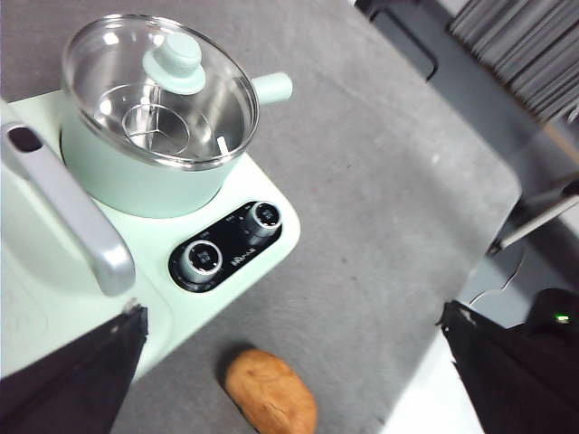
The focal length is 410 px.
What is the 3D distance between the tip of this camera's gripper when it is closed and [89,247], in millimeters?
203

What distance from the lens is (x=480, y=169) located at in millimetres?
799

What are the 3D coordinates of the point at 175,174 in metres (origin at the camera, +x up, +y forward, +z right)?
(0.034, 0.318, -0.094)

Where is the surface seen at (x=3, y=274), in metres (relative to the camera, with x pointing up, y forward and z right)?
(-0.038, 0.272, -0.194)

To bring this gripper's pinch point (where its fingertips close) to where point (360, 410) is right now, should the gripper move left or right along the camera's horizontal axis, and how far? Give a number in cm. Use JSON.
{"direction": "right", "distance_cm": 6.7}

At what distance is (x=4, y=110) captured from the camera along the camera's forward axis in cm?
32.8

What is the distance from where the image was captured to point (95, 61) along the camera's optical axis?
335 mm

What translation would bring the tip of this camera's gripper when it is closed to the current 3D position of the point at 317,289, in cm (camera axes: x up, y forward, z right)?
(-5.7, 36.6, 2.4)

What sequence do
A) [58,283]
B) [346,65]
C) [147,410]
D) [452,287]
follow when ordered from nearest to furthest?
[58,283], [147,410], [452,287], [346,65]

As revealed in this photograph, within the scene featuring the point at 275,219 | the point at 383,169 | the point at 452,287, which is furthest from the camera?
the point at 383,169

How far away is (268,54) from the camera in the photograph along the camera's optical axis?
0.671 meters

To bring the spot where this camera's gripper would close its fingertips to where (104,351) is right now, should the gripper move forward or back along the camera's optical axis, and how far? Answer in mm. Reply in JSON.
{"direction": "back", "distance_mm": 24}

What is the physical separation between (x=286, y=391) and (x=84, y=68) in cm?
31.3

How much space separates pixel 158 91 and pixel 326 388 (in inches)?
12.97

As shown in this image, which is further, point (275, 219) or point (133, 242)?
point (275, 219)

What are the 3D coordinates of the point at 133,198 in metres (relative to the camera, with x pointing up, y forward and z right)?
(0.016, 0.345, -0.136)

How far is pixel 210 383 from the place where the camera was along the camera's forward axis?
383mm

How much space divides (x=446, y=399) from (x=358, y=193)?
291 mm

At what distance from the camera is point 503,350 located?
9.1 centimetres

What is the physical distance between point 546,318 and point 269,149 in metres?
0.394

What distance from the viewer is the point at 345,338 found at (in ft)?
1.550

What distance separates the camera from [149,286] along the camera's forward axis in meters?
0.313

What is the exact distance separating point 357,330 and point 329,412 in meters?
0.100

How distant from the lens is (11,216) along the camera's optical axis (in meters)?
0.292

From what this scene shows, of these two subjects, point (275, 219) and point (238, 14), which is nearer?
point (275, 219)

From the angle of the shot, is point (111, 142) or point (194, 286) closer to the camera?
point (111, 142)

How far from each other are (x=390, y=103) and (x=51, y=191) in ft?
2.072
